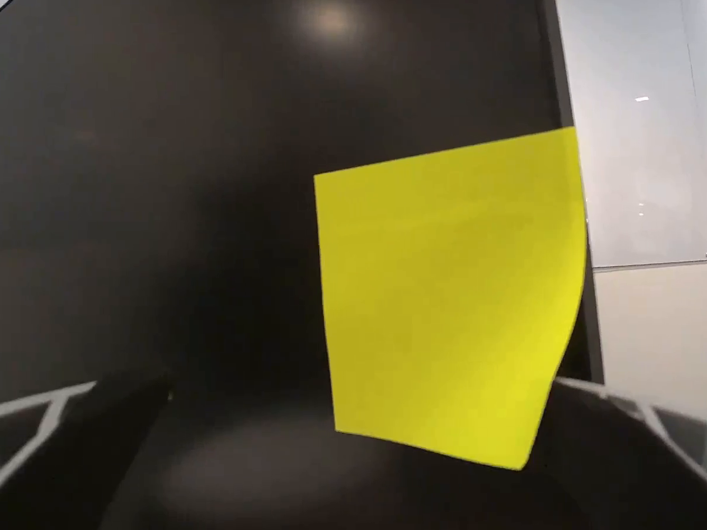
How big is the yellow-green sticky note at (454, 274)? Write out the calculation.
Actual span: about 7.6 cm
Opposite edges: (446, 150), (468, 460)
Span in pixels = sqrt((468 - 446)^2 + (460 - 150)^2) = 311 px
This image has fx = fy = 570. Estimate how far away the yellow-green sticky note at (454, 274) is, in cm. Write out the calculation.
Distance = focal length * actual span / span in pixels = 570 * 7.6 / 311 = 13.9 cm
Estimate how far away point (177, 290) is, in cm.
20.6
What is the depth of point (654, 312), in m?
2.207
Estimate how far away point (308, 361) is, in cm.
16.9
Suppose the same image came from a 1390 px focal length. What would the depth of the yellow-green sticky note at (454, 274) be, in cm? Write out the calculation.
Distance = focal length * actual span / span in pixels = 1390 * 7.6 / 311 = 34.0 cm
